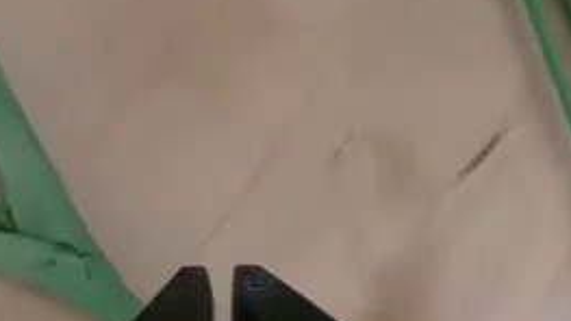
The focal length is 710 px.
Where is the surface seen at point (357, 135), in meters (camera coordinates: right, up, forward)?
(0.022, 0.008, 0.241)

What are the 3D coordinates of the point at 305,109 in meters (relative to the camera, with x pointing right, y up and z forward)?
(0.005, 0.016, 0.234)

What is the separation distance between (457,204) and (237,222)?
7.9 centimetres

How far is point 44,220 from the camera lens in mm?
177

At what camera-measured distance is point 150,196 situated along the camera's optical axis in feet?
0.673

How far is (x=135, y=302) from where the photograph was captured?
19.4 centimetres

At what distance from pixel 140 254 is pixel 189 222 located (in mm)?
18

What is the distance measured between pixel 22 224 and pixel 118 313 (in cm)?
3.7

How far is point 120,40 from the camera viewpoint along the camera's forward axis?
0.212m

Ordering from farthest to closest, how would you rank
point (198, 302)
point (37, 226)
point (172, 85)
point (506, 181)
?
1. point (506, 181)
2. point (172, 85)
3. point (37, 226)
4. point (198, 302)

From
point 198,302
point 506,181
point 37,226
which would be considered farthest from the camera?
point 506,181

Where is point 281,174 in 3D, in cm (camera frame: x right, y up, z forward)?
(-0.2, -0.4, 22.5)

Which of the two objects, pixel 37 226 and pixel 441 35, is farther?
pixel 441 35

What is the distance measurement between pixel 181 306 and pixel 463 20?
0.690ft

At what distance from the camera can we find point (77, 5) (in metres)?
0.208

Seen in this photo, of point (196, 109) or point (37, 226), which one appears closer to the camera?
point (37, 226)

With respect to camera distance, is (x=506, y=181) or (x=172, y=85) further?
(x=506, y=181)

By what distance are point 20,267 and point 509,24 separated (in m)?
0.196

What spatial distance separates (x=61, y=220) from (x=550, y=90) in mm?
187

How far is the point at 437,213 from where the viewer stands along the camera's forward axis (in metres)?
0.247

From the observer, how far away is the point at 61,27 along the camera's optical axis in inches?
8.04

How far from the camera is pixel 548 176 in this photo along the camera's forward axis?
270 millimetres

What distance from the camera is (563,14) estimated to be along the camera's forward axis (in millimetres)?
280
